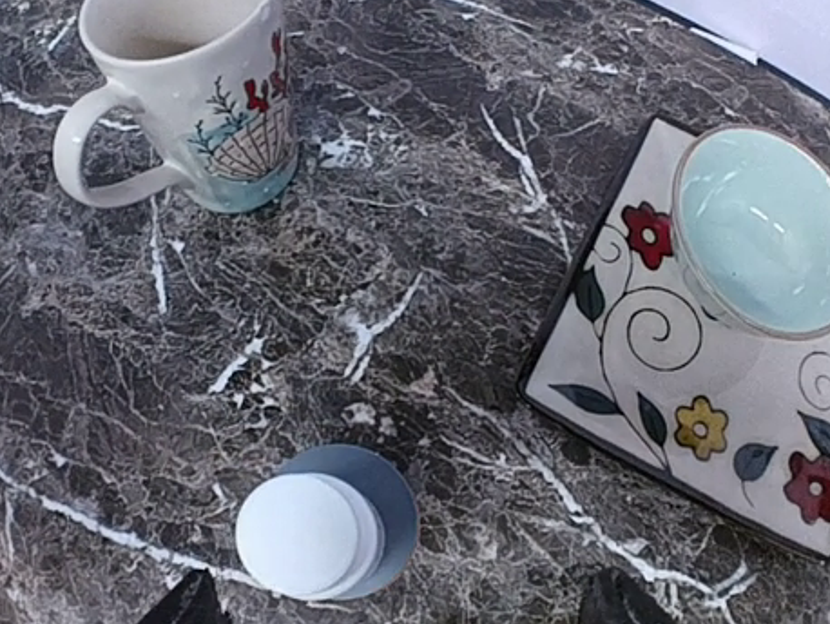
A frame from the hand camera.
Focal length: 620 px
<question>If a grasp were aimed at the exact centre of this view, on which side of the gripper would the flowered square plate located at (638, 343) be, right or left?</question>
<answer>right</answer>
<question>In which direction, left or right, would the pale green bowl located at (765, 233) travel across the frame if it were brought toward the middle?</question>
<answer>left</answer>
